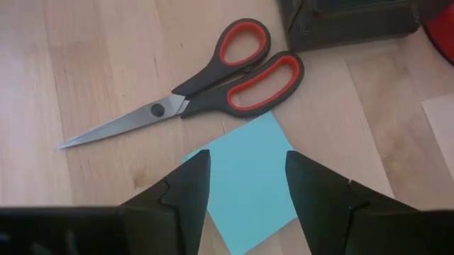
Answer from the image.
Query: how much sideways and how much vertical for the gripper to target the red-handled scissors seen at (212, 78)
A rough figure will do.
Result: 2 cm to the left, 3 cm up
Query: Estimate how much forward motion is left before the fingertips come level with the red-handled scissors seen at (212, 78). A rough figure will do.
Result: 8 cm
